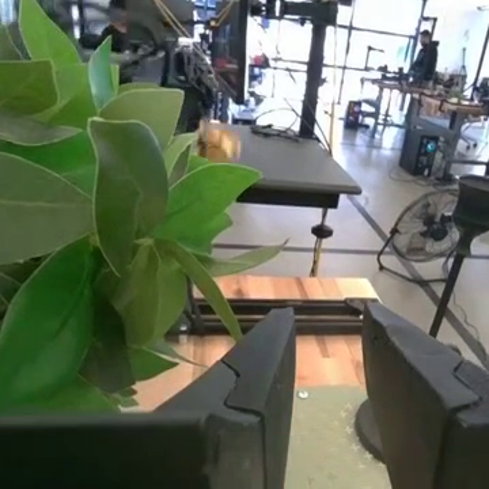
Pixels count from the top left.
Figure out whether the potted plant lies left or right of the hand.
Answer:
Left.
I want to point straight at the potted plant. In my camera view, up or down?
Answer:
Up.
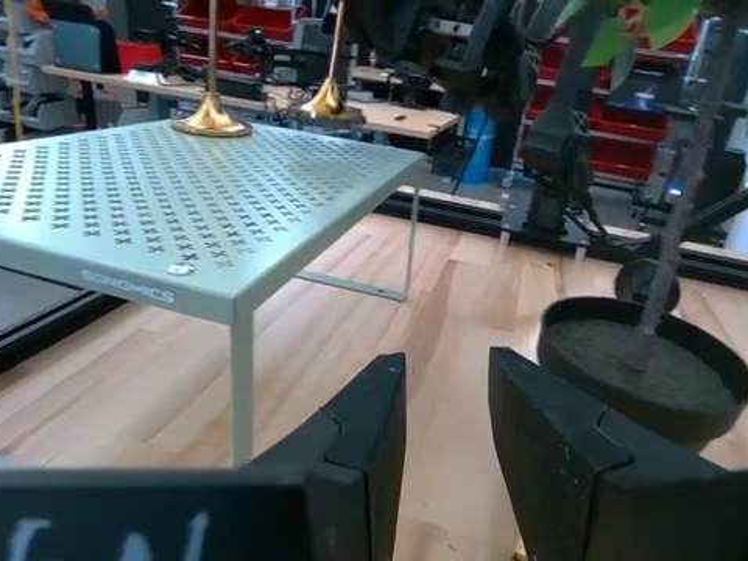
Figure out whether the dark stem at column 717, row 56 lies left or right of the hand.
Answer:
Right.
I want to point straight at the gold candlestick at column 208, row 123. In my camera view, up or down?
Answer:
Up.
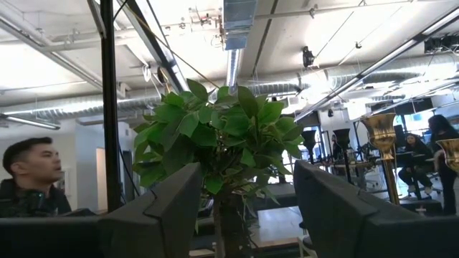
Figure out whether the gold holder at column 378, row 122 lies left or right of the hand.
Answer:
Right.
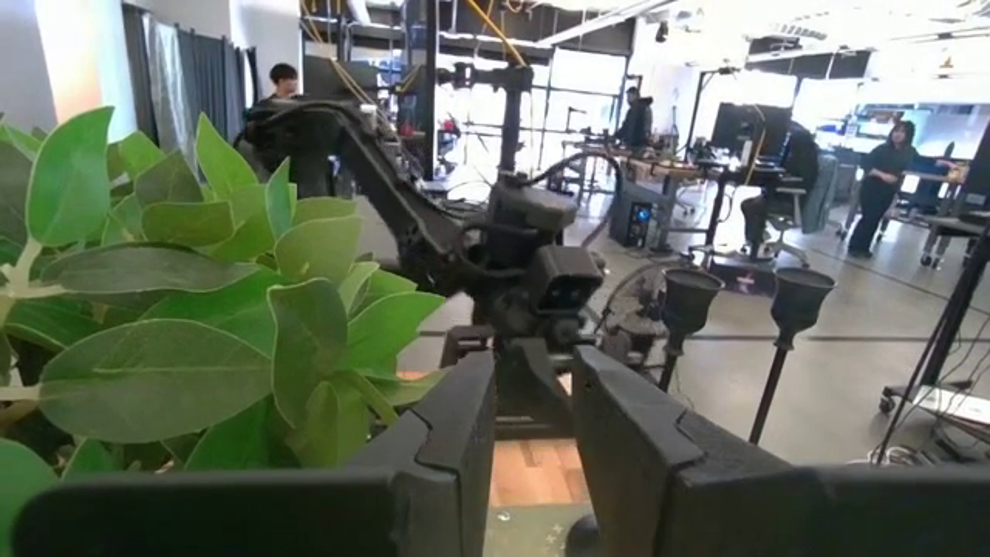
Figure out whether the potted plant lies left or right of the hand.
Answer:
Left.
